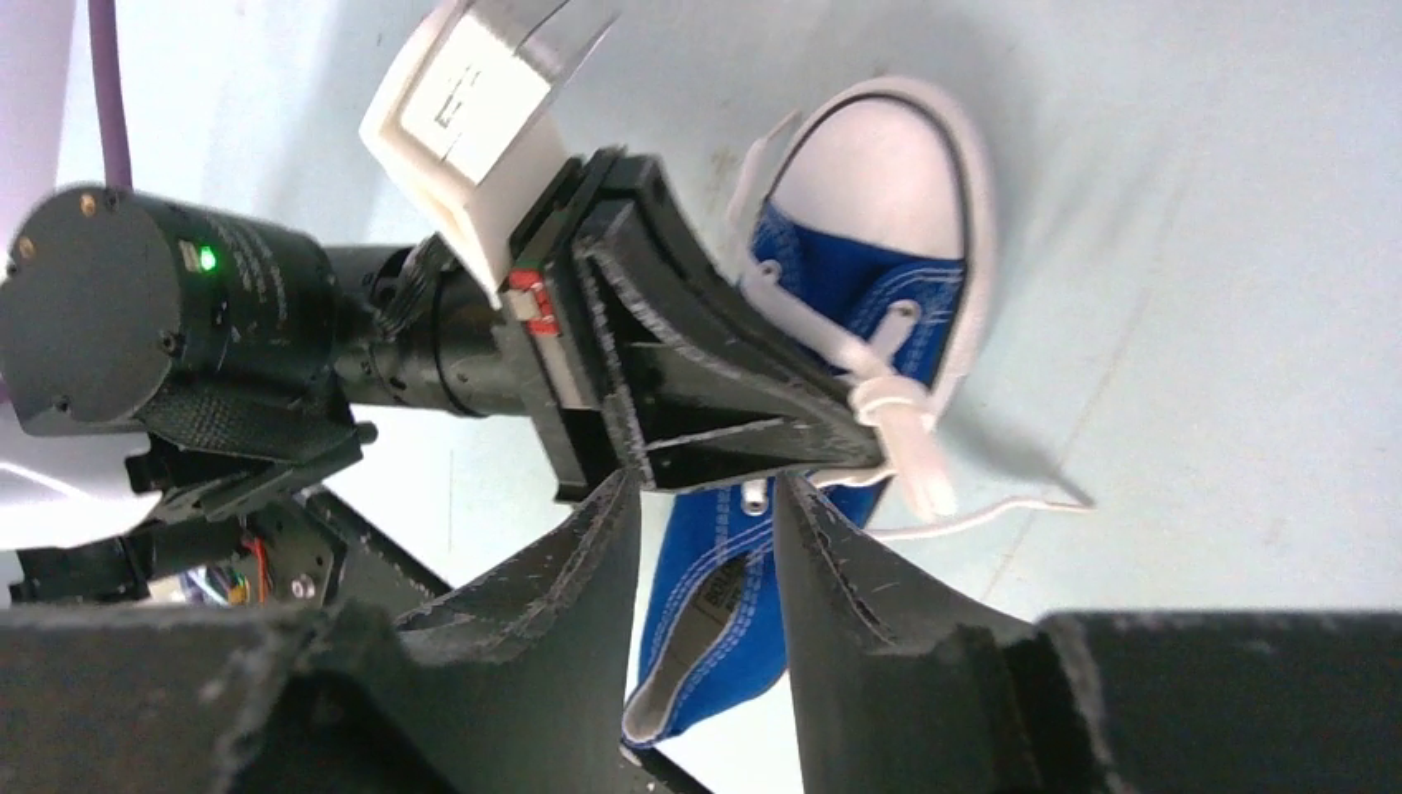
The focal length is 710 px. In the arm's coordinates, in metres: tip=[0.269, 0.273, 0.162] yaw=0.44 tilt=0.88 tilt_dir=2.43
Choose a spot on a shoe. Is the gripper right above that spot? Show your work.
Shoe: pixel (863, 257)
Going straight down, the gripper lands at: (820, 431)
Offset right in the picture ~ 0.005 m
Offset up in the picture ~ 0.055 m
Picture right, in the arm's axes = (cos(yaw), sin(yaw)) = (cos(0.44), sin(0.44)) = (0.905, 0.426)
Picture up, in the arm's axes = (-sin(yaw), cos(yaw)) = (-0.426, 0.905)
Move = offset right * picture right + offset up * picture up = 0.005 * (0.905, 0.426) + 0.055 * (-0.426, 0.905) = (-0.019, 0.052) m
Goal = tip + move = (0.269, 0.273) + (-0.019, 0.052) = (0.250, 0.325) m
Length of the move = sqrt((-0.019)**2 + 0.052**2) = 0.055 m
Lined up (within 0.02 m)? 0.055 >= 0.02, so no
